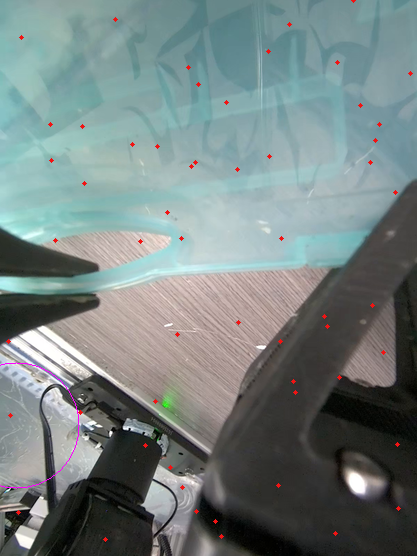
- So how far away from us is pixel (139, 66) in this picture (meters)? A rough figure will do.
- 0.12 metres
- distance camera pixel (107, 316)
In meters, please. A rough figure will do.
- 0.22 metres
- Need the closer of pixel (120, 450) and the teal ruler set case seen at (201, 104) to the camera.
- The teal ruler set case seen at (201, 104)
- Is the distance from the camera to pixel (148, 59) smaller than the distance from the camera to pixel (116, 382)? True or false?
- True
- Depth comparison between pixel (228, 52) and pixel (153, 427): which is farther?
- Pixel (153, 427)
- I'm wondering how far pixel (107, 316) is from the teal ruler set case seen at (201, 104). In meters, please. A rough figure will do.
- 0.18 metres
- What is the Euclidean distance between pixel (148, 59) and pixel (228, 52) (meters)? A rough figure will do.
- 0.04 metres
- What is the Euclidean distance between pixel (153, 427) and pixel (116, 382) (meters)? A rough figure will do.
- 0.07 metres
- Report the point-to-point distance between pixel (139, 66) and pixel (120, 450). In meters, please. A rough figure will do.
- 0.33 metres
